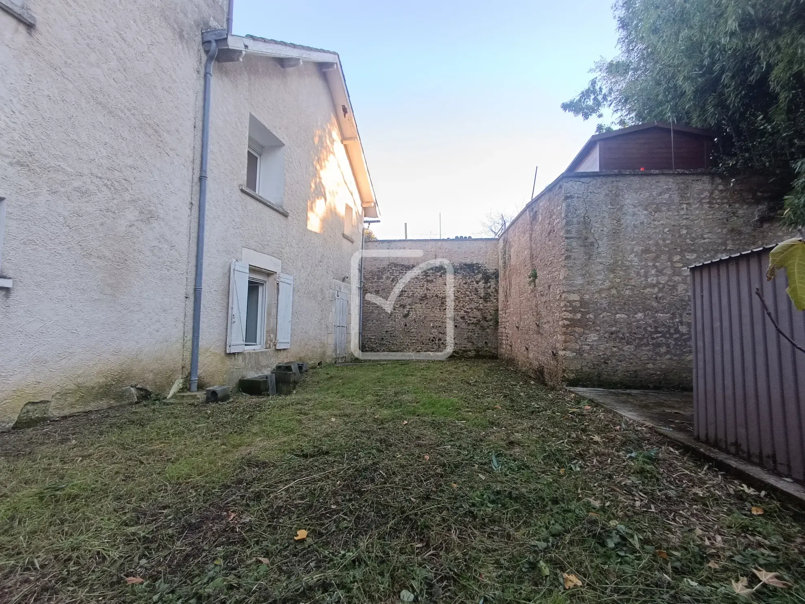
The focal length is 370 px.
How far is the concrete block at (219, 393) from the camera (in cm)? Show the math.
Opposite edges: (205, 394), (230, 393)
Actual span ≈ 29.5 cm
Apparent span = sqrt((230 - 205)^2 + (394 - 393)^2) = 25 px
Distance = focal length * actual span / apparent span = 370 * 29.5 / 25 = 436.6 cm
